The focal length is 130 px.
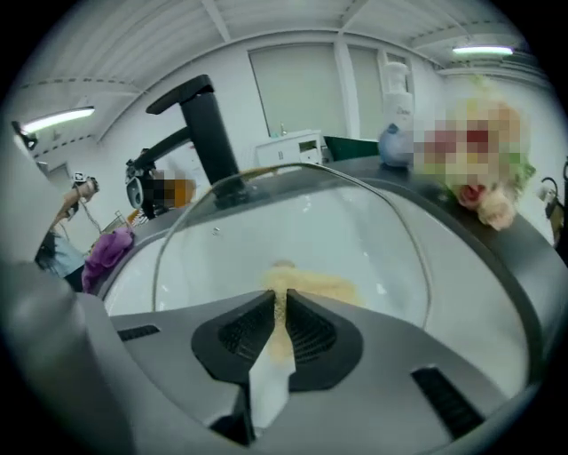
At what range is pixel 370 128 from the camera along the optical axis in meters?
2.175

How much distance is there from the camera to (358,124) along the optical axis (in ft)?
6.666

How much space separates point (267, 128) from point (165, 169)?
89.42 inches

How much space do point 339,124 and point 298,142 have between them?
3.919 feet

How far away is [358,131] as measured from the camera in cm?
211.0

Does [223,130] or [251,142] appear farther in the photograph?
[251,142]

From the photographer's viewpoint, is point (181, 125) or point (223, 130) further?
point (181, 125)

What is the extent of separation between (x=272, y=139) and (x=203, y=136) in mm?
2015

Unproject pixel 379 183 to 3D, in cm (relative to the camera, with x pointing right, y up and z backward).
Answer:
(12.5, 5.3, -15.0)

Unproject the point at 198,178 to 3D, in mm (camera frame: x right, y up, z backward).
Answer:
(-1527, 818, -2075)

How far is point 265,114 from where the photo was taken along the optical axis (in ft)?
6.507

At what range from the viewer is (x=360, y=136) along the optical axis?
2.277 meters

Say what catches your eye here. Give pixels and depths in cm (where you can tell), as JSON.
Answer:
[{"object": "soft sponge", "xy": [311, 287]}, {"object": "black faucet", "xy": [209, 133], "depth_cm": 13.6}, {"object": "bottle", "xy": [396, 133], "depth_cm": 14.0}]

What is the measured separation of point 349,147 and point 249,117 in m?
1.747

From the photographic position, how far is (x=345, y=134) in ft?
7.544

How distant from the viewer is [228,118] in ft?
6.185

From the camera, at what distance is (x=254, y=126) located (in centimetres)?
203.3
